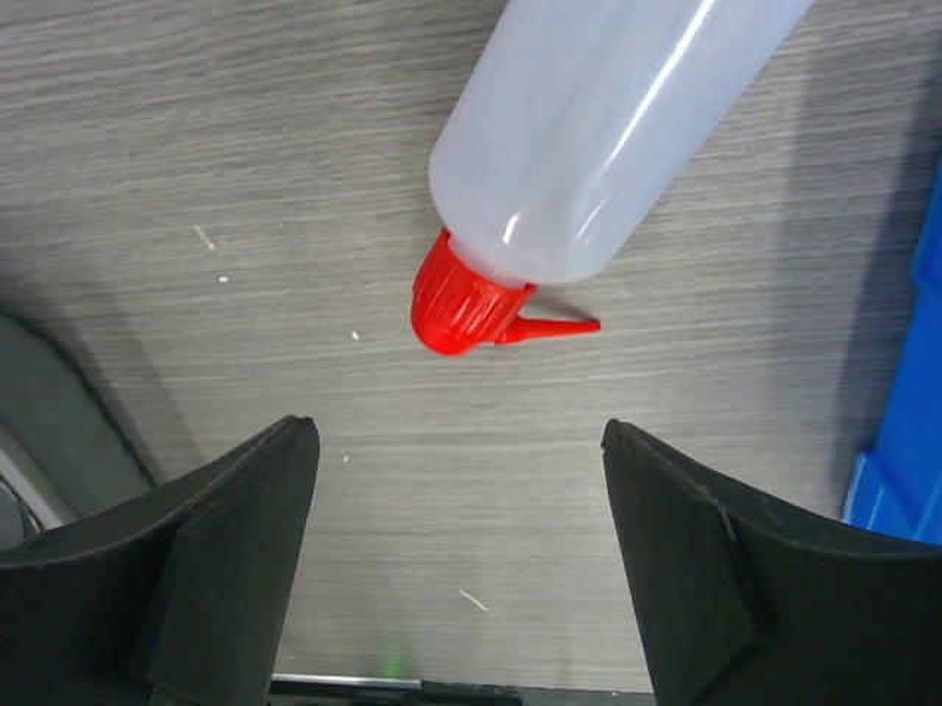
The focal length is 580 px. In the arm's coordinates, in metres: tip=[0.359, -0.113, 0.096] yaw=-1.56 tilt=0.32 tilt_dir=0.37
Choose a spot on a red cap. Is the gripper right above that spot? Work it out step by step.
Red cap: at (462, 309)
Where the gripper would land: (474, 347)
Gap right in the picture ≈ -0.004 m
Gap up in the picture ≈ 0.015 m
Picture right, in the arm's axes = (cos(yaw), sin(yaw)) = (cos(-1.56), sin(-1.56)) = (0.011, -1.000)
Picture up, in the arm's axes = (-sin(yaw), cos(yaw)) = (1.000, 0.011)
Move = gap right × picture right + gap up × picture up = -0.004 × (0.011, -1.000) + 0.015 × (1.000, 0.011) = (0.015, 0.004) m
Target = tip + move = (0.359, -0.113) + (0.015, 0.004) = (0.374, -0.109) m
Length of the move = √(0.015² + 0.004²) = 0.016 m
Lined up (within 0.02 m)? 0.016 < 0.02, so yes
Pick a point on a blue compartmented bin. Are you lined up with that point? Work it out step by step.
Blue compartmented bin: at (894, 499)
Where the gripper would land: (474, 347)
Gap right in the picture ≈ 0.156 m
Gap up in the picture ≈ -0.064 m
Picture right, in the arm's axes = (cos(yaw), sin(yaw)) = (cos(-1.56), sin(-1.56)) = (0.011, -1.000)
Picture up, in the arm's axes = (-sin(yaw), cos(yaw)) = (1.000, 0.011)
Move = gap right × picture right + gap up × picture up = 0.156 × (0.011, -1.000) + (-0.064) × (1.000, 0.011) = (-0.062, -0.157) m
Target = tip + move = (0.359, -0.113) + (-0.062, -0.157) = (0.297, -0.270) m
Length of the move = √((-0.062)² + (-0.157)²) = 0.169 m
Lined up (within 0.02 m)? 0.169 ≥ 0.02, so no
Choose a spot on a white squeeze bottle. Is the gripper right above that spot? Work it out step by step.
White squeeze bottle: at (590, 99)
Where the gripper would land: (474, 347)
Gap right in the picture ≈ 0.027 m
Gap up in the picture ≈ 0.076 m
Picture right, in the arm's axes = (cos(yaw), sin(yaw)) = (cos(-1.56), sin(-1.56)) = (0.011, -1.000)
Picture up, in the arm's axes = (-sin(yaw), cos(yaw)) = (1.000, 0.011)
Move = gap right × picture right + gap up × picture up = 0.027 × (0.011, -1.000) + 0.076 × (1.000, 0.011) = (0.076, -0.026) m
Target = tip + move = (0.359, -0.113) + (0.076, -0.026) = (0.435, -0.139) m
Length of the move = √(0.076² + (-0.026)²) = 0.080 m
Lined up (within 0.02 m)? 0.080 ≥ 0.02, so no
